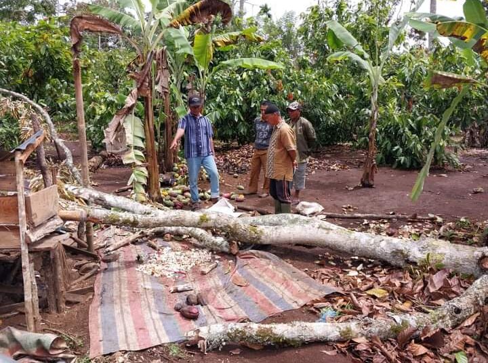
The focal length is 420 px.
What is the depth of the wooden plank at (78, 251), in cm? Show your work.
Opposite edges: (64, 248), (98, 257)
Physical size ~ 38.7 cm
Apparent size = sqrt((98 - 64)**2 + (257 - 248)**2) = 35 px
Distance from the camera = focal length * physical size / apparent size = 420 * 38.7 / 35 = 464.4 cm
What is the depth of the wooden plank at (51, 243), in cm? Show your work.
Opposite edges: (28, 250), (70, 235)
Physical size ~ 35.9 cm
Apparent size = sqrt((70 - 28)**2 + (250 - 235)**2) = 45 px
Distance from the camera = focal length * physical size / apparent size = 420 * 35.9 / 45 = 335.1 cm
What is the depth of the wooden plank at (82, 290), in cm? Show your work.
Opposite edges: (67, 292), (94, 287)
Physical size ~ 25.0 cm
Apparent size = sqrt((94 - 67)**2 + (292 - 287)**2) = 27 px
Distance from the camera = focal length * physical size / apparent size = 420 * 25.0 / 27 = 388.9 cm
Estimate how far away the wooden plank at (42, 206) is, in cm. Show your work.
Opposite edges: (56, 185), (29, 226)
Physical size ~ 37.1 cm
Apparent size = sqrt((56 - 29)**2 + (226 - 185)**2) = 49 px
Distance from the camera = focal length * physical size / apparent size = 420 * 37.1 / 49 = 318.0 cm
